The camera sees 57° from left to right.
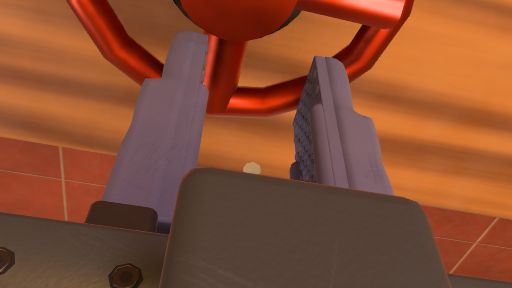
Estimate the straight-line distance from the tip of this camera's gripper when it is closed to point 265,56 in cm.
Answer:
16.0

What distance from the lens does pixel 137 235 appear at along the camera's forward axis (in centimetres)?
7.3

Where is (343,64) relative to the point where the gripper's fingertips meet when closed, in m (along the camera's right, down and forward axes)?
(0.031, -0.006, 0.004)

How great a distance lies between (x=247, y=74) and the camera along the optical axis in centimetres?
32.2

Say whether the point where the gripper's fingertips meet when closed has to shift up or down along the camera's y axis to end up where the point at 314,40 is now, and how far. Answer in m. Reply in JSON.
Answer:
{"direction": "up", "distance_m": 0.046}

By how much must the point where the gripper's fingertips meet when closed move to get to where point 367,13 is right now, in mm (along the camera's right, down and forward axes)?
(35, -19, -12)

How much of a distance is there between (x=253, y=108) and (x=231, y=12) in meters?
0.042

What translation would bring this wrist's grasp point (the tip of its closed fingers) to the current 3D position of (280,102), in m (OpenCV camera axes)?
(0.010, 0.006, 0.014)

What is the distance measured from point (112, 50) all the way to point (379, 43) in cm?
8.9

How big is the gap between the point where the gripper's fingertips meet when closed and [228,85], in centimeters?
1.2

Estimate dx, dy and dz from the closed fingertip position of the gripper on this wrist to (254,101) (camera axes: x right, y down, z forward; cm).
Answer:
(0.0, 0.6, 1.5)

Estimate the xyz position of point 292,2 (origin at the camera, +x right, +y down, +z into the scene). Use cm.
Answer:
(1.1, -4.2, 13.8)

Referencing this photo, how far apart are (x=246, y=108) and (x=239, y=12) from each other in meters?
0.041

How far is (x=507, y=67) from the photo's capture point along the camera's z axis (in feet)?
1.035

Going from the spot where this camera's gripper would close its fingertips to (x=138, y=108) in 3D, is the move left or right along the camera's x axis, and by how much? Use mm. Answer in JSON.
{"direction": "left", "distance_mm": 27}

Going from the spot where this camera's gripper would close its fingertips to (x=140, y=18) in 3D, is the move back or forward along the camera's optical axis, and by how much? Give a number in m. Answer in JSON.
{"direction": "forward", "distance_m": 0.139}

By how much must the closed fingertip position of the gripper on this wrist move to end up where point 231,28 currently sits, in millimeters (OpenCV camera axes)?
(-7, -14, -13)

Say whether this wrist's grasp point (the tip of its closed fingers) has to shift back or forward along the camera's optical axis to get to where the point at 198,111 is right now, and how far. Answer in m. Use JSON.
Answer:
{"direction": "back", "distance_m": 0.040}

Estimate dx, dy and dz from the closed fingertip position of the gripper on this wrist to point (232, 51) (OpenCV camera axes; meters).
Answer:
(-0.007, -0.009, -0.001)

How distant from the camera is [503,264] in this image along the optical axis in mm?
1765
